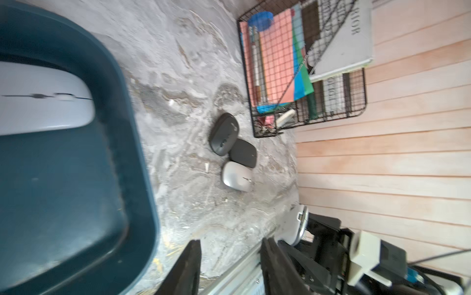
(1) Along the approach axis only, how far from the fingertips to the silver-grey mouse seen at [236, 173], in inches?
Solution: roughly 9.9 inches
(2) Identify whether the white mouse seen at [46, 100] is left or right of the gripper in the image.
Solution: left
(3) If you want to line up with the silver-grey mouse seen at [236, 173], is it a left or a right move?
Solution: right
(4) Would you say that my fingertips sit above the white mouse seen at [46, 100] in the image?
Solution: no
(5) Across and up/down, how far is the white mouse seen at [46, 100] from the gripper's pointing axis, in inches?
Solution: left: 6.9 inches, up: 2.3 inches
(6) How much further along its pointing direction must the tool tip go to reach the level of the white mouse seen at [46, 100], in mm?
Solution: roughly 97 millimeters
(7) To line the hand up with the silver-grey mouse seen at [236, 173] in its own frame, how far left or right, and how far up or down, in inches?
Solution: right: 0.5 inches, down: 4.9 inches
